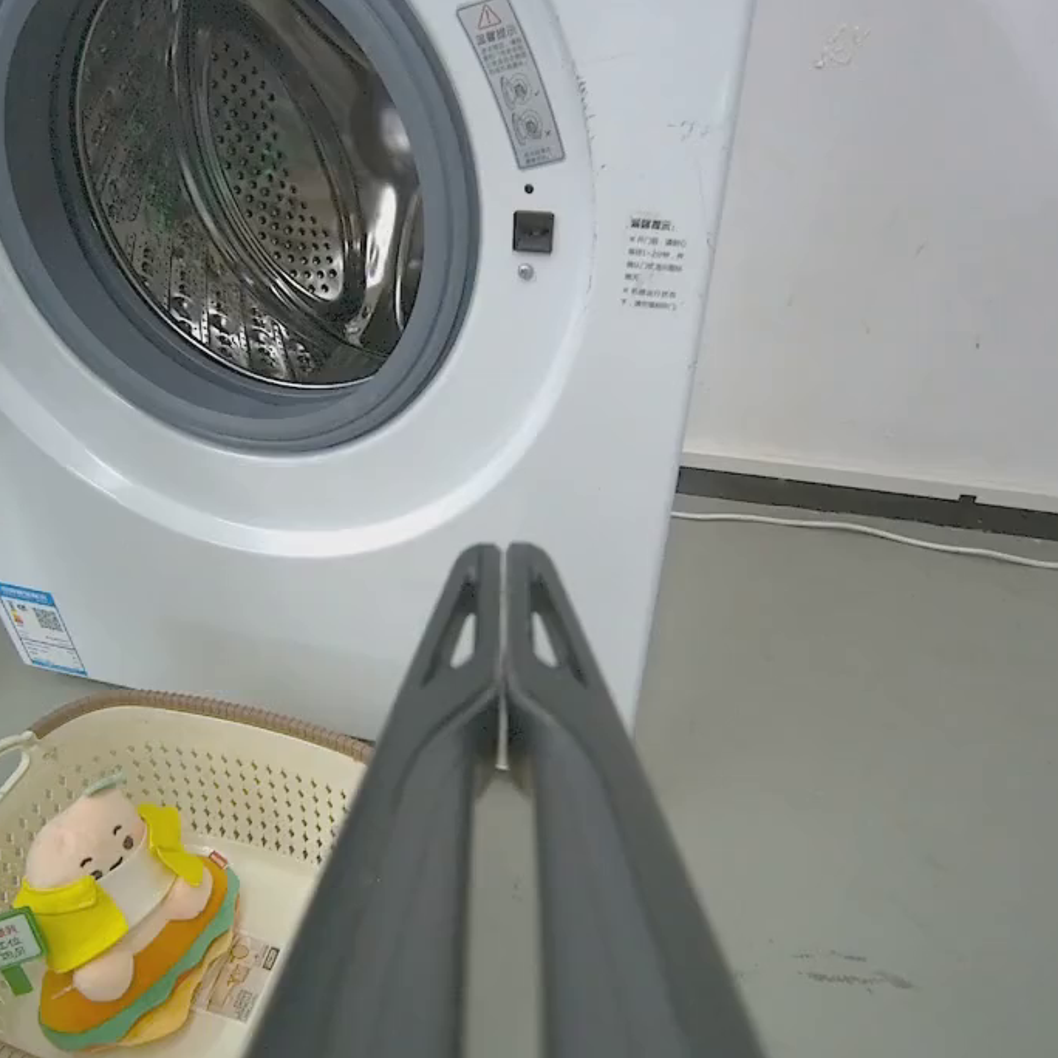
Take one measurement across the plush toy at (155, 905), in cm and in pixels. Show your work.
True size ≈ 12.7 cm
Opposite edges: (41, 931), (238, 888)
Size in pixels = sqrt((238 - 41)^2 + (931 - 888)^2) = 202 px
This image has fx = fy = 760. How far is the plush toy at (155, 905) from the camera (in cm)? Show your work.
Distance from the camera = focal length * true size / size in pixels = 760 * 12.7 / 202 = 47.8 cm
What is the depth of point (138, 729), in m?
0.579
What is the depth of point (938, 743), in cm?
71.5
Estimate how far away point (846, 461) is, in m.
0.975
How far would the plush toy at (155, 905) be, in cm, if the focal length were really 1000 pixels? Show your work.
Distance from the camera = focal length * true size / size in pixels = 1000 * 12.7 / 202 = 62.9 cm
